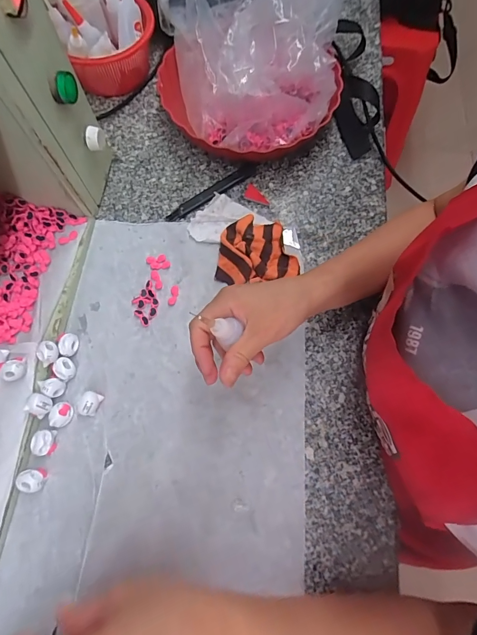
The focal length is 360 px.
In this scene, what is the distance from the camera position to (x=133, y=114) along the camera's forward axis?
1.735ft

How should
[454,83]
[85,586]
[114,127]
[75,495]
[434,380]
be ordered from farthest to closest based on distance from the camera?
[454,83]
[114,127]
[75,495]
[85,586]
[434,380]

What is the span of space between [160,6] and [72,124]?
0.245 metres

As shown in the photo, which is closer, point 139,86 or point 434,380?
point 434,380

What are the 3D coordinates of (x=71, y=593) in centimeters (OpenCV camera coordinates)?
(-15.8, 26.1, 33.7)

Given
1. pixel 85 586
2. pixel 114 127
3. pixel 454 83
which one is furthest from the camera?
pixel 454 83

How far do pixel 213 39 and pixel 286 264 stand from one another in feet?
1.136

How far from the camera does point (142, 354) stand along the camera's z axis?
0.411 metres

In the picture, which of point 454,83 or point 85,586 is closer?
point 85,586

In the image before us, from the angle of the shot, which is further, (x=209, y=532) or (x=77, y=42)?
(x=77, y=42)

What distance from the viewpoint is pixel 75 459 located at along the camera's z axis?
14.82 inches

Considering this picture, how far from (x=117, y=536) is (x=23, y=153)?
390 millimetres

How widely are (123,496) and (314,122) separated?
513 mm

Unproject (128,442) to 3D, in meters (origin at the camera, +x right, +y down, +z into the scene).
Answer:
(-0.117, 0.133, 0.381)

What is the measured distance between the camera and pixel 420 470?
228 millimetres

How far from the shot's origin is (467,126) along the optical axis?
1385 mm

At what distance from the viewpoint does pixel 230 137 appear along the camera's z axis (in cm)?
45.2

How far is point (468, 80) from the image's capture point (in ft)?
4.285

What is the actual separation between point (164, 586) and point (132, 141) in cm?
52.6

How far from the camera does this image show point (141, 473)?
14.49 inches

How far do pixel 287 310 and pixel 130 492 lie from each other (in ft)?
0.798

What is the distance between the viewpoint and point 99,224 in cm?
46.6

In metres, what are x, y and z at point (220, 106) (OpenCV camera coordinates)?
(-0.025, -0.293, 0.494)
